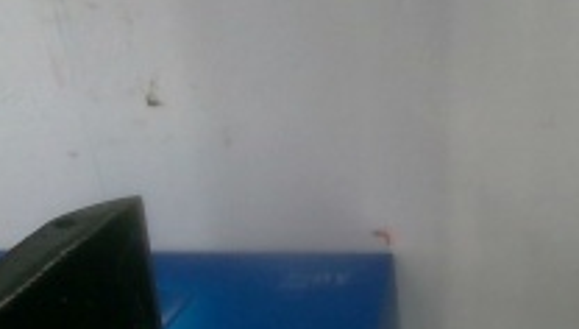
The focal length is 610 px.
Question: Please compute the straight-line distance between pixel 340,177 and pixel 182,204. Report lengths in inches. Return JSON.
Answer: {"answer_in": 3.5}

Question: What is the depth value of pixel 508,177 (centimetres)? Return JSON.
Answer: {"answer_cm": 28.8}

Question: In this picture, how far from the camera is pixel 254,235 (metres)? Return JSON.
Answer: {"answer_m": 0.335}

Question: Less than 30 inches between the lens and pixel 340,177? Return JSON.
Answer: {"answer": true}

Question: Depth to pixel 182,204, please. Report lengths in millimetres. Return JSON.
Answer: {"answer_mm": 339}

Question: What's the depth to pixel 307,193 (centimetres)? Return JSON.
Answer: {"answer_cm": 31.8}

